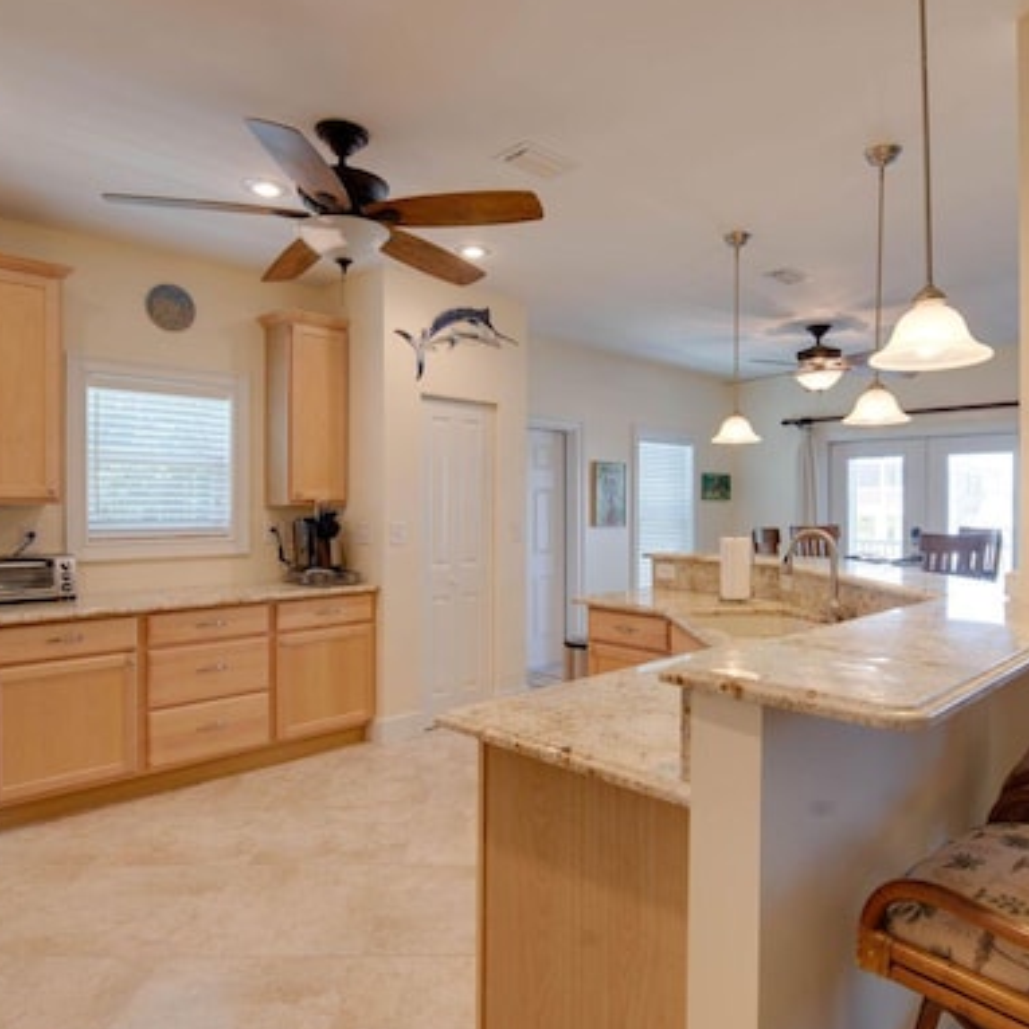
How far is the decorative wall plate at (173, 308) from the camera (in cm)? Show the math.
Edges: (144, 308), (196, 308)
Real size: about 27.5 cm
Size in the image = 196 - 144 = 52 px
Focal length: about 770 px
Depth = focal length * real size / size in the image = 770 * 27.5 / 52 = 407.2 cm
